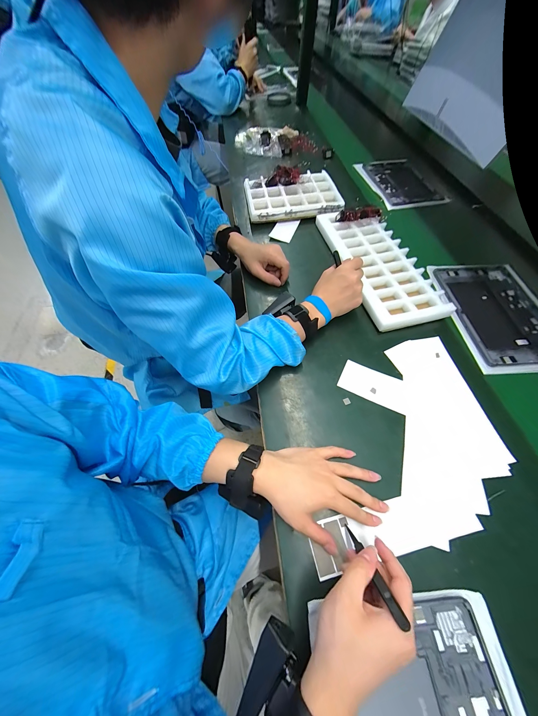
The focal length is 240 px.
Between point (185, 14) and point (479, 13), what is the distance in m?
1.310

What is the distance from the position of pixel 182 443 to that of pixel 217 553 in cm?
22.3

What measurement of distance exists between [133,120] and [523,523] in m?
0.663

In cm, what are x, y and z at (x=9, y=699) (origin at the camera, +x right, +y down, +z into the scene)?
(-13.4, 17.7, 12.4)

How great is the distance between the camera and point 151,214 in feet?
0.793

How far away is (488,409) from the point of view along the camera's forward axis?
386mm

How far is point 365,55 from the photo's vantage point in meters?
1.721

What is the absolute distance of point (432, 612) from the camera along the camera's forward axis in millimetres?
269

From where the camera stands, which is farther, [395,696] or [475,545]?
[475,545]

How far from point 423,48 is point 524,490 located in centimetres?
217.5

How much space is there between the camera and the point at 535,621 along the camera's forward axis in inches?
10.74

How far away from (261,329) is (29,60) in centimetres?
35.2

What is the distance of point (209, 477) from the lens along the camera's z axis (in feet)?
1.022

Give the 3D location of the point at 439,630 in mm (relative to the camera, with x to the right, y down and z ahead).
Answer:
(186, 298, 262)

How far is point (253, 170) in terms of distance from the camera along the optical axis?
33.87 inches

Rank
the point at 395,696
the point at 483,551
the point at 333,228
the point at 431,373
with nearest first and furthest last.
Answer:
the point at 395,696 → the point at 483,551 → the point at 431,373 → the point at 333,228

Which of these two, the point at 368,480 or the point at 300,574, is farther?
the point at 368,480

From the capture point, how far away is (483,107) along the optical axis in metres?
0.700

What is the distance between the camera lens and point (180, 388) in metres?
0.628

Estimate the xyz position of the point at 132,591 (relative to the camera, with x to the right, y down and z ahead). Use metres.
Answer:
(-0.115, 0.197, 0.203)

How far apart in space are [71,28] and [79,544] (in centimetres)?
44.9

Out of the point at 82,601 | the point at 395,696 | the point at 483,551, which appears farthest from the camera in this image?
the point at 483,551

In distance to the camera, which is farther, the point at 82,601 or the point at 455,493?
the point at 455,493
